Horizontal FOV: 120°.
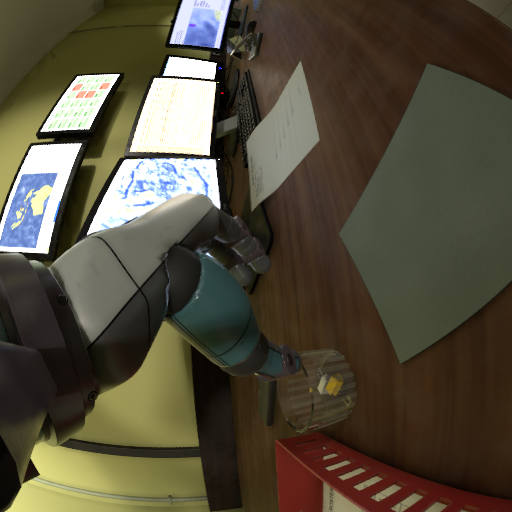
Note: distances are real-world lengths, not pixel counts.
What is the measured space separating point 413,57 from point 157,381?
1.112m

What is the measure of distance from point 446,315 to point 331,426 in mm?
215

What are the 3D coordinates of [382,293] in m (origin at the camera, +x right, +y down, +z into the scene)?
(0.116, 0.034, 0.201)

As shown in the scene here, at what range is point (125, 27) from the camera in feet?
5.209

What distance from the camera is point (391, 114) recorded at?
182 millimetres

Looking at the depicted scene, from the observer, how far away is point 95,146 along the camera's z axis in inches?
42.06

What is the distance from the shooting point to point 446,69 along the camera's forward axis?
0.109 metres

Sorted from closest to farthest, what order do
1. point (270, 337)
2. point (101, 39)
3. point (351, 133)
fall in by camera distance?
point (351, 133) < point (270, 337) < point (101, 39)

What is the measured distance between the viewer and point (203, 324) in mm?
98

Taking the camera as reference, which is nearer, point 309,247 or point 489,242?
point 489,242

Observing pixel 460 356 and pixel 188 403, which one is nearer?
pixel 460 356

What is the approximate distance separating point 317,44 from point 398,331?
435 mm

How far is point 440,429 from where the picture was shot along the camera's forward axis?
0.376 feet

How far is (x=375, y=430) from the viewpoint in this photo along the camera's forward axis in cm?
18.0

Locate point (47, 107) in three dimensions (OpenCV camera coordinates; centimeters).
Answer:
(-147.3, -104.9, 104.1)

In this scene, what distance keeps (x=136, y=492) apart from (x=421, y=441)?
118.7cm

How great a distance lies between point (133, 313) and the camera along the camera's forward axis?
2.70 inches

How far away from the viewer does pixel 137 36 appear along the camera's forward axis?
1551 mm

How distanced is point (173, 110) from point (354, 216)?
0.790m

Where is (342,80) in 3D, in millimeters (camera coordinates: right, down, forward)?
(113, -229, 247)

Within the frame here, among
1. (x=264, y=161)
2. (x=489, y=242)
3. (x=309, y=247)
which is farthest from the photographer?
(x=264, y=161)

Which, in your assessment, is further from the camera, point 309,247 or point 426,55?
point 309,247

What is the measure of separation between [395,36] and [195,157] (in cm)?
62.3
